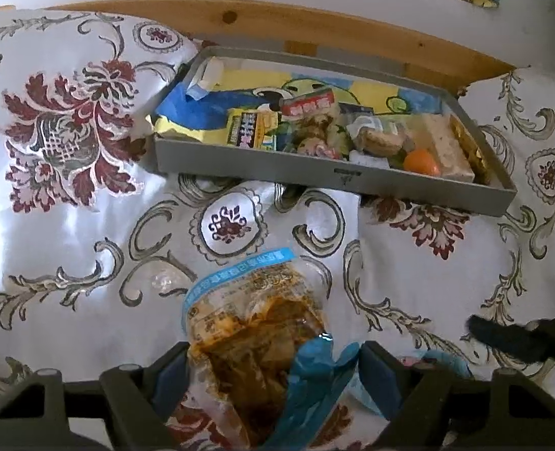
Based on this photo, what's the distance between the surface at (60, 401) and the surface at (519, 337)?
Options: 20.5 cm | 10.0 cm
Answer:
20.5 cm
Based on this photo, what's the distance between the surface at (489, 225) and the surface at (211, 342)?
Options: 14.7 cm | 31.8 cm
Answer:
31.8 cm
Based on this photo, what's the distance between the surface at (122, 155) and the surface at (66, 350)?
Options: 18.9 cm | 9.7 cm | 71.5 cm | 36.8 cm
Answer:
18.9 cm
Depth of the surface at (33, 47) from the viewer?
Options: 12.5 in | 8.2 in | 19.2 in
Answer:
12.5 in
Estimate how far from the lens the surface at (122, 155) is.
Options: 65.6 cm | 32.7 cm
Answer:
32.7 cm
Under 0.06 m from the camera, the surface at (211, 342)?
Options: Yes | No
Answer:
No
